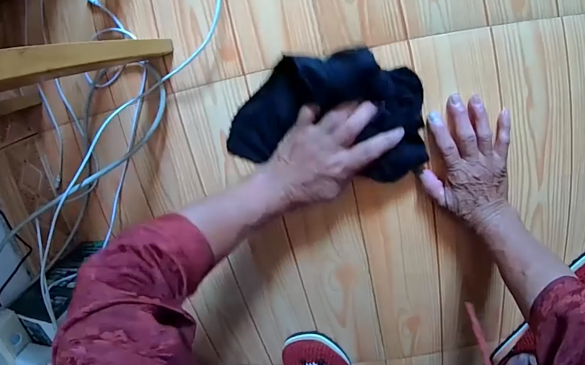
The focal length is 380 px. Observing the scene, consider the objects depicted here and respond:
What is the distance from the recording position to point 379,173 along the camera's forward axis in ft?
1.425

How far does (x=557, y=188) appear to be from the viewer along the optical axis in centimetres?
43.3

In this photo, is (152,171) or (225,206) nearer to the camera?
(225,206)

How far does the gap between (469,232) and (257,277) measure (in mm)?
311

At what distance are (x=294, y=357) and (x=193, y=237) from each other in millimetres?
328

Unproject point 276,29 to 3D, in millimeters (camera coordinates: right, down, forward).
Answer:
(-20, -177, 418)

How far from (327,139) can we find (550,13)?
317 millimetres

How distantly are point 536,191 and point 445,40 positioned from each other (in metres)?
0.240

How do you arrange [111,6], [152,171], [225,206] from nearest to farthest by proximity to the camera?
1. [225,206]
2. [111,6]
3. [152,171]

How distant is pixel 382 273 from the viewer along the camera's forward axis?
20.67 inches

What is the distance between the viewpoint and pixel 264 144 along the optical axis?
0.464m

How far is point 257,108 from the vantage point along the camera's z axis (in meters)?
0.452

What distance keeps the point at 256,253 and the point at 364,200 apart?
0.176 meters

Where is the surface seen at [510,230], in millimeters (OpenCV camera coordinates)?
(249, 63, 388)

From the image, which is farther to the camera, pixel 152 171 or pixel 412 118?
pixel 152 171

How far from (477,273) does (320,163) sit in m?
0.298

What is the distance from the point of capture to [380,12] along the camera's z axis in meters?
0.389

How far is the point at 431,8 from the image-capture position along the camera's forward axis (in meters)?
0.376

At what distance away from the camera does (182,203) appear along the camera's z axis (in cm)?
53.7

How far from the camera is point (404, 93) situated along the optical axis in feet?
1.320

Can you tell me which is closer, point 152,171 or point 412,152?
point 412,152

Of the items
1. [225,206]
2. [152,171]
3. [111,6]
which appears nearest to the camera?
[225,206]

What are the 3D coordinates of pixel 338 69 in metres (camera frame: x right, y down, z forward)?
(0.047, -0.117, 0.382)
